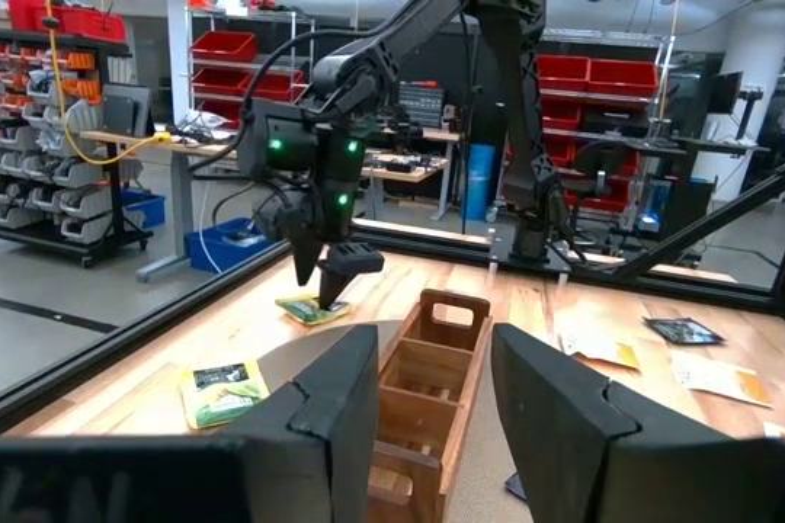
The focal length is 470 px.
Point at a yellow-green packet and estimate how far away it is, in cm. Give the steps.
Pixel: (221, 390)
Edge pixels: (183, 401), (265, 385)
Size in pixels = √((265 - 183)² + (401 - 385)²) = 84 px
True size ≈ 6.5 cm
Depth = focal length × true size / size in pixels = 470 × 6.5 / 84 = 36.4 cm
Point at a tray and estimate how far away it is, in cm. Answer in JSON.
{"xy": [431, 363], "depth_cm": 40.9}
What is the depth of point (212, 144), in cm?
233.3
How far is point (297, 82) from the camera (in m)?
4.673
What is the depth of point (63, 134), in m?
2.459
